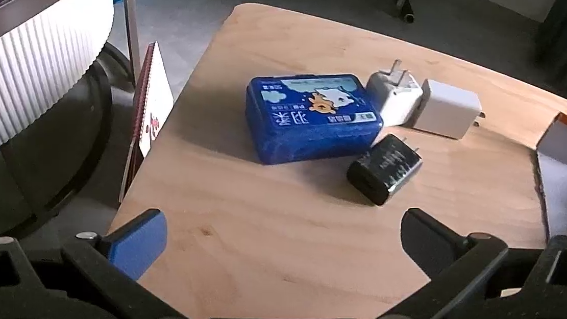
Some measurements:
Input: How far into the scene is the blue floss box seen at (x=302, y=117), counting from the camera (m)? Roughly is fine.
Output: 0.25 m
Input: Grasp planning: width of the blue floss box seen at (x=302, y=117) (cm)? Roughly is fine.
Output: 6 cm
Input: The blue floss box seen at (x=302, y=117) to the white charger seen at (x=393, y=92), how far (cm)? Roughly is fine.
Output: 7 cm
